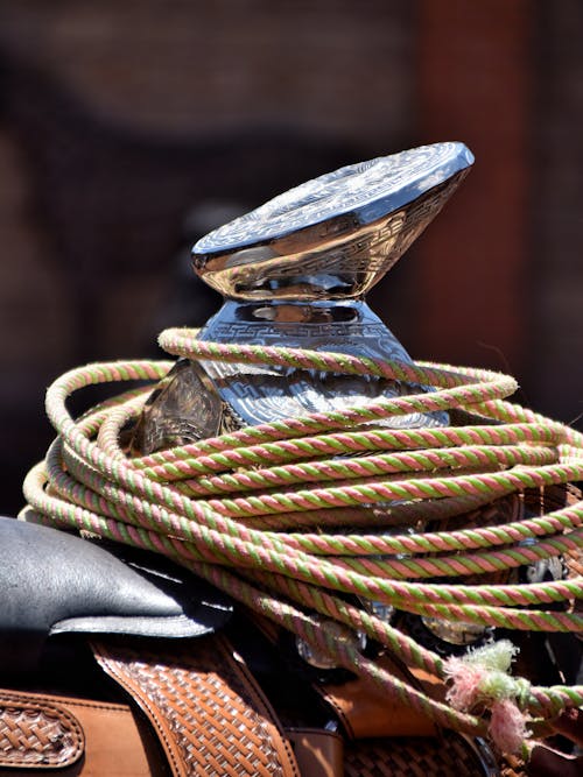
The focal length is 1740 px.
Question: Would the silver saddle horn go between two walls 20 cm apart?
Answer: yes

Question: Distance of the silver saddle horn from the lens?
Answer: approx. 62 cm

Question: How far off is the engraved metal horn cap from whoever took this picture?
Answer: approx. 60 cm

Question: I'd like the real length of the silver saddle horn, please.
Answer: approx. 15 cm

